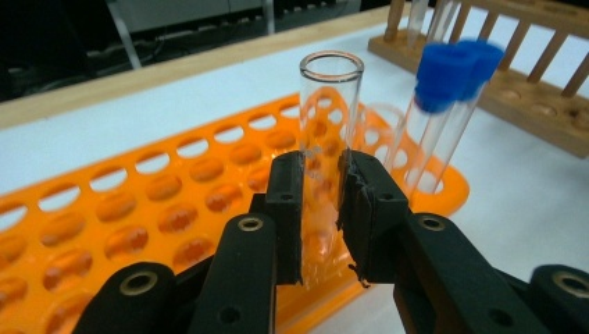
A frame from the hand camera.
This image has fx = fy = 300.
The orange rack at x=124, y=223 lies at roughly 13.5 centimeters from the camera.
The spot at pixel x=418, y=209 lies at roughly 13.9 centimeters from the camera.
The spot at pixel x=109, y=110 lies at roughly 28.4 centimeters from the camera.
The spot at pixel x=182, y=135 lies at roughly 17.7 centimeters from the camera.
